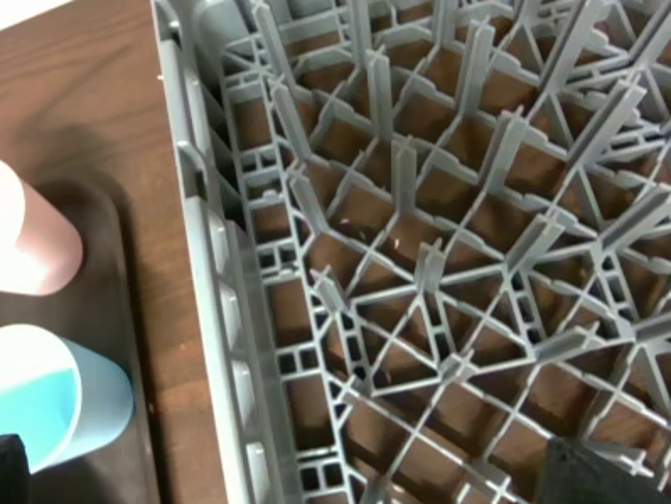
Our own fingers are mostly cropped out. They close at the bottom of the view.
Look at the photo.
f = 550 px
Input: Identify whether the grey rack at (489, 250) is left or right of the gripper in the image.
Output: Confirmed: right.
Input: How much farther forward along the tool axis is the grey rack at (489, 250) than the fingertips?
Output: Around 22.3 cm forward.
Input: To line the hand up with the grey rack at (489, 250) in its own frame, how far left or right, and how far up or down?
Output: It's 11.3 cm right and 4.2 cm down in the gripper's frame.
